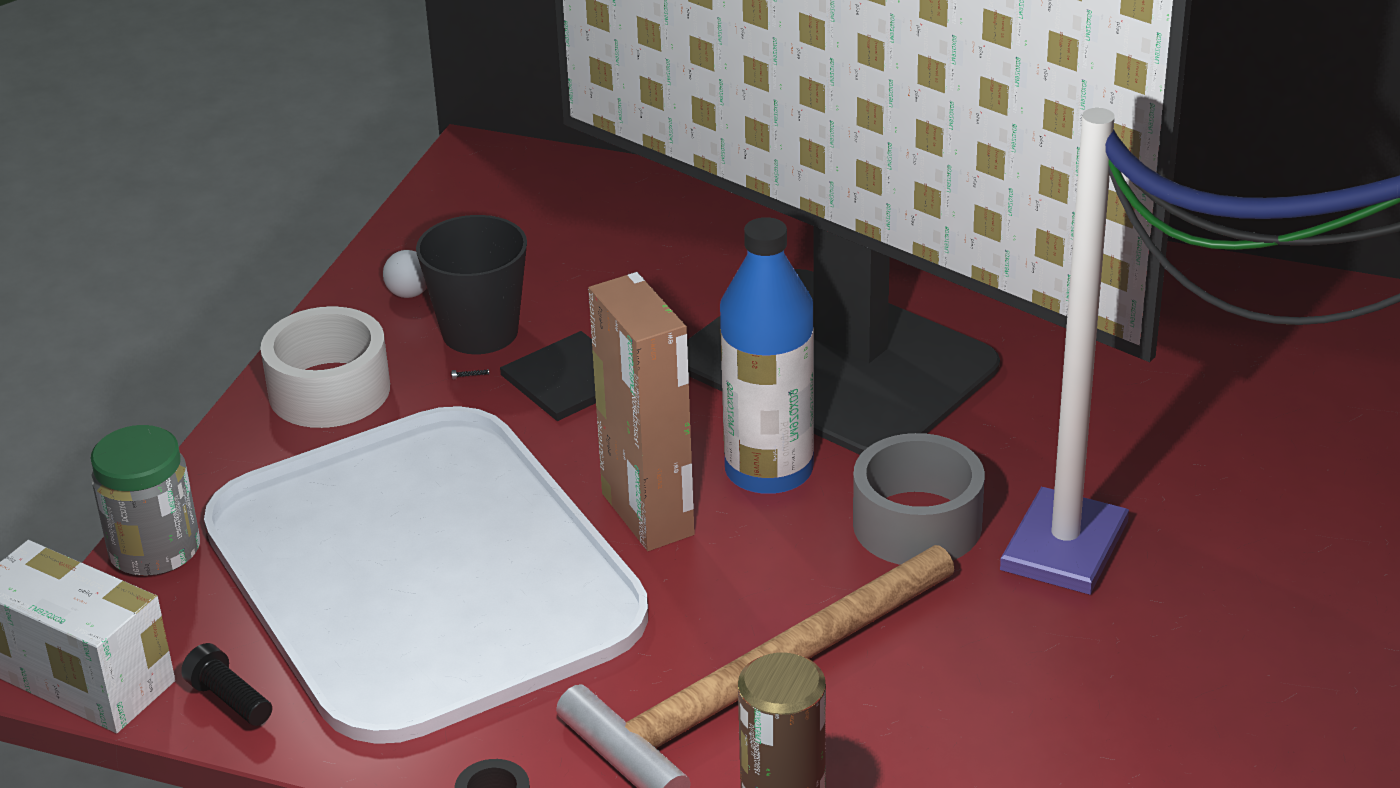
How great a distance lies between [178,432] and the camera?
123.52 inches

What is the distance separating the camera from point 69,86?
3856 mm

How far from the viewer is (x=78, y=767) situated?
2666 mm

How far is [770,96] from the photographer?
187.1cm

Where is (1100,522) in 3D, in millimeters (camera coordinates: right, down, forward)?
(289, 93, 1790)

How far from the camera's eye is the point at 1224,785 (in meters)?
1.599

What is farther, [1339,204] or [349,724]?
[349,724]

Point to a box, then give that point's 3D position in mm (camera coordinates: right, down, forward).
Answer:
(642, 409), at (-40, 11, 1724)

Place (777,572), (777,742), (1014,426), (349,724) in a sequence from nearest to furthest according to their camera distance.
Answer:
(777,742)
(349,724)
(777,572)
(1014,426)

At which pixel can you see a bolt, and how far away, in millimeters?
(224, 683), 1669 millimeters

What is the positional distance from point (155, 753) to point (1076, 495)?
658mm

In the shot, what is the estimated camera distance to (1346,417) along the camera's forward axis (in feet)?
6.250

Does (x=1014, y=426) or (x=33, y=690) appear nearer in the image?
(x=33, y=690)

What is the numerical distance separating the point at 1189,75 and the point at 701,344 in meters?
0.452

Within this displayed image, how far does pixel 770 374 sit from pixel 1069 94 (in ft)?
0.961

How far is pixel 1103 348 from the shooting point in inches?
78.19

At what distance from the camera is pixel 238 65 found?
12.779ft

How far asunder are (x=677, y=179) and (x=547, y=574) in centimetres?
54.3

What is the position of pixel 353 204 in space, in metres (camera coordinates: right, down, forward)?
(-0.497, -0.272, 3.558)
